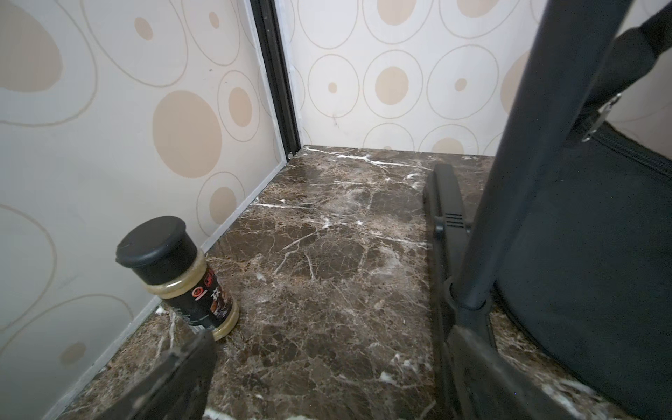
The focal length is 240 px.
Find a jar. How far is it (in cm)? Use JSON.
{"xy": [179, 272], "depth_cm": 15.9}
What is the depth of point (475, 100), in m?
0.39
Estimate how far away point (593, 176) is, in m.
0.18
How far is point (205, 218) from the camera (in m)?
0.35
